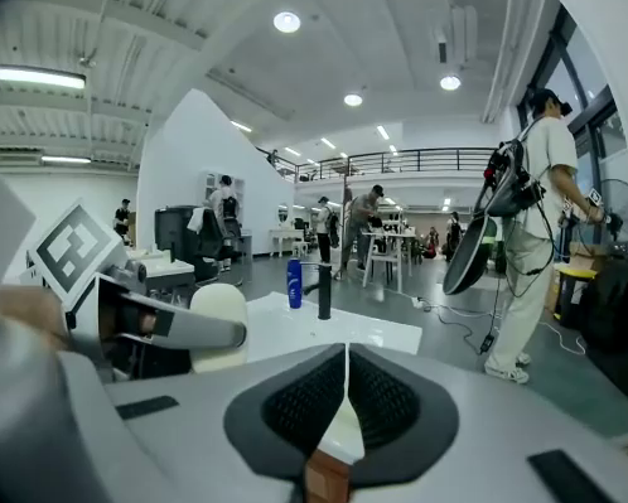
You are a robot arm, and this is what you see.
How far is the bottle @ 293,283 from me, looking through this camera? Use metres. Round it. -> ~0.7 m
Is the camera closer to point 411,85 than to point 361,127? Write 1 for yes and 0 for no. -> 1
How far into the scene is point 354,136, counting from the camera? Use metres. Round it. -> ~6.1 m
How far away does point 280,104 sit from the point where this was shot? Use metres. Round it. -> ~5.7 m
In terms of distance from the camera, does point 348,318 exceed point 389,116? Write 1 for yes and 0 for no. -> 0
